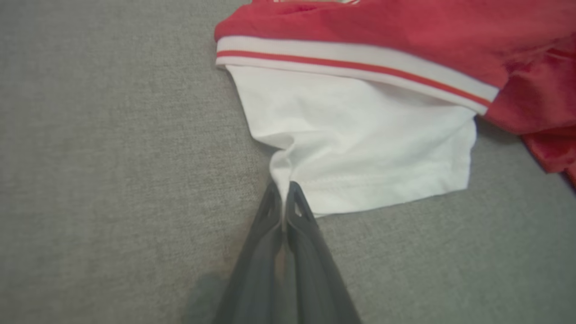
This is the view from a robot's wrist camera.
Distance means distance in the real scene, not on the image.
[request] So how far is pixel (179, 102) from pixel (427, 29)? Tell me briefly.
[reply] A string stretched from pixel (179, 102) to pixel (427, 29) would measure 5.2in.
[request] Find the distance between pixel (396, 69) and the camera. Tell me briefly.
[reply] Pixel (396, 69) sits 4.6in from the camera.
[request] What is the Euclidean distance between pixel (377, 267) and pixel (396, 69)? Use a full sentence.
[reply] A straight line from pixel (377, 267) to pixel (396, 69) would be 4.0in long.
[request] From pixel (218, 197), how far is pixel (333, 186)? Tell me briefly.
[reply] The distance of pixel (218, 197) from pixel (333, 186) is about 2.1in.
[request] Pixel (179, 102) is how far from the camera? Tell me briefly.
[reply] The depth at pixel (179, 102) is 4.3in.
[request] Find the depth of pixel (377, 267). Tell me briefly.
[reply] The depth of pixel (377, 267) is 3.9in.
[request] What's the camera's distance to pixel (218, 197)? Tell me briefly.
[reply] From the viewpoint of this photo, pixel (218, 197) is 3.7in away.
